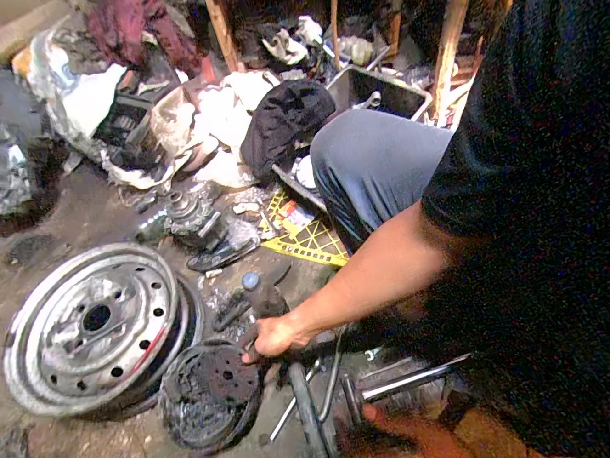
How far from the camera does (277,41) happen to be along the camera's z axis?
1.00m

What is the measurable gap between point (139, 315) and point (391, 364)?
20.97 inches

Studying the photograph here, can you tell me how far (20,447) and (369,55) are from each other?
4.595 ft

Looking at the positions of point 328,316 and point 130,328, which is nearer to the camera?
point 328,316

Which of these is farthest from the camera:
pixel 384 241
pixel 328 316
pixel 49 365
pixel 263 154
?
pixel 263 154

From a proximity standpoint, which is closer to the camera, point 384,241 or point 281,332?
point 384,241

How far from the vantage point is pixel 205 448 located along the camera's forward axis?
1.809 feet

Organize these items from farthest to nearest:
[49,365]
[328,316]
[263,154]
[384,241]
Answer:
[263,154] > [49,365] > [328,316] > [384,241]

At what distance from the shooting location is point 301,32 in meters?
1.04

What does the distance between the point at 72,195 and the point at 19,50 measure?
47.0 centimetres

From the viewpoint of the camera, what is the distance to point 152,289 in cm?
68.7

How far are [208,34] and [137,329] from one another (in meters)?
0.83

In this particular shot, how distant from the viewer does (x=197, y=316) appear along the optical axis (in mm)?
730

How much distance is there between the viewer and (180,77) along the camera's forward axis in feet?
3.06

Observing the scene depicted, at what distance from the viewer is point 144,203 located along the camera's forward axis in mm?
945

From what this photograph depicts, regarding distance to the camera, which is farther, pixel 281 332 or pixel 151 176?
pixel 151 176

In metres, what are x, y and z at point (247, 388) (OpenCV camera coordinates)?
(-0.104, 0.289, 0.566)

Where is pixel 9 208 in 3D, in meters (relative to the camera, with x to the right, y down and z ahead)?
(-0.821, -0.058, 0.868)

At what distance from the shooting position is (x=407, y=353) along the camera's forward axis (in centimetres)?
66.1

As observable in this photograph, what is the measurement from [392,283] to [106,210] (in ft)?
3.12

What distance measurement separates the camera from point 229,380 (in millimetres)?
559

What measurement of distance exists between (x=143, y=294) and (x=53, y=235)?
0.53m

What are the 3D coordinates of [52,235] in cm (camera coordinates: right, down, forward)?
(-77.6, 2.0, 95.9)
